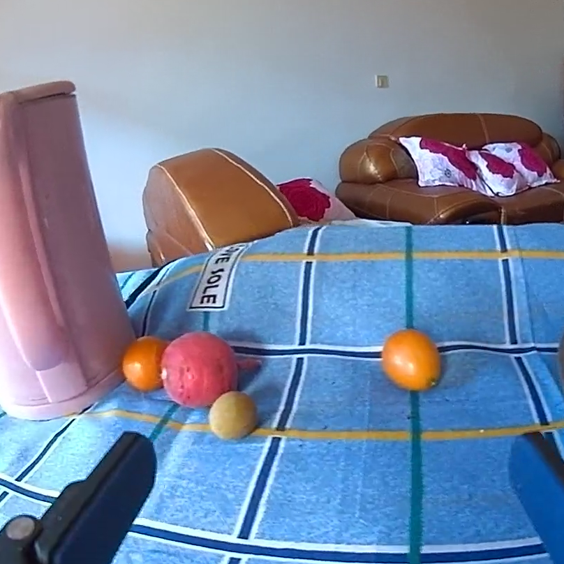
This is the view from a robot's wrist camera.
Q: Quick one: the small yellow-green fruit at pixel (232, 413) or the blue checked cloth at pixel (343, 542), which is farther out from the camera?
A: The small yellow-green fruit is deeper.
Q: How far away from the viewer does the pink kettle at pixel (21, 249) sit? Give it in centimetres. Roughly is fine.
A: The depth is 17 centimetres.
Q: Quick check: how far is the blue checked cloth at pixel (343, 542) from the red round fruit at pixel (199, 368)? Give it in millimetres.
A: Around 134 millimetres, point to point.
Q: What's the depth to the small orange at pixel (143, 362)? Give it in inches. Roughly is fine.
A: That's 11 inches.
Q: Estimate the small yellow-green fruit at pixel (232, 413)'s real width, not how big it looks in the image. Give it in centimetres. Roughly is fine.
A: About 3 centimetres across.
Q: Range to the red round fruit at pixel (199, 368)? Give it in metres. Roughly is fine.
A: Roughly 0.25 metres from the viewpoint.
